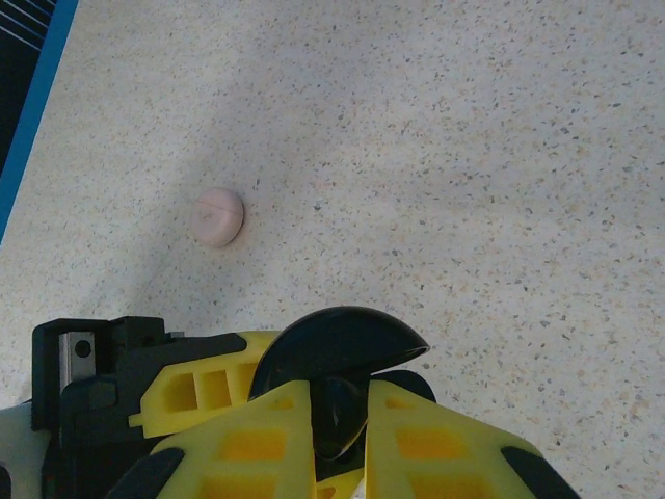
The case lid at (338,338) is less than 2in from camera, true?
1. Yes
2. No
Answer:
2
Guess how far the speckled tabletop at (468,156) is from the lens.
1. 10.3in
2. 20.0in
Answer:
1
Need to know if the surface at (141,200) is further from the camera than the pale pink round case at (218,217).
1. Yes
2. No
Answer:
1
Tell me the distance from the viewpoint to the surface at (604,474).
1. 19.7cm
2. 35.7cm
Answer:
1
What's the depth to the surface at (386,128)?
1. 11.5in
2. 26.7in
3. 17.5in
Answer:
1
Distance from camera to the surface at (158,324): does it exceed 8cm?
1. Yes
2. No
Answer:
1
